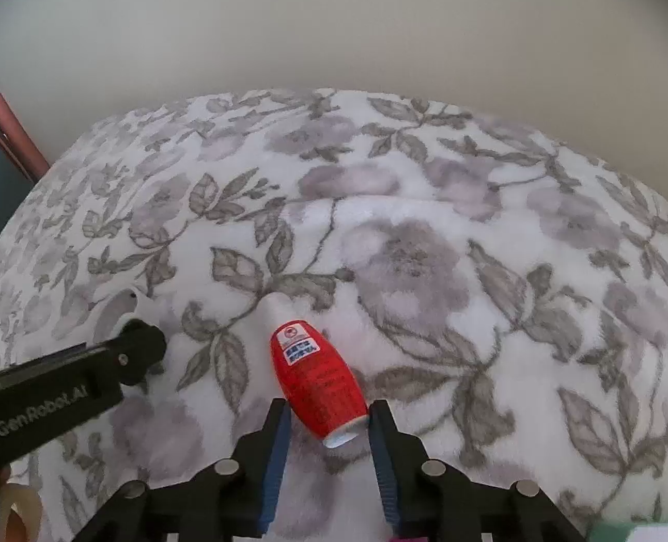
what is distance of pixel (453, 463) to the camera
Answer in centimeters. Roughly is fine. -> 11 cm
What distance is there between the small red bottle @ (314, 379) and pixel (379, 501), in centimeters? Roughly is fine. -> 6 cm
distance from camera to the small red bottle @ (314, 379), in centimeters? Roughly is fine. -> 11 cm
For this image, is pixel (146, 380) less than 30 cm away from the camera? (yes/no) -> yes
which of pixel (70, 218) and pixel (379, 501) does the camera see from farther away -> pixel (70, 218)
Give me the direct distance from pixel (453, 463) to pixel (146, 380). Answer in centimeters. Roughly is fine. -> 16 cm
Compute the depth of pixel (358, 53) in camera coordinates. Answer in centimeters. Roughly is fine. -> 28 cm
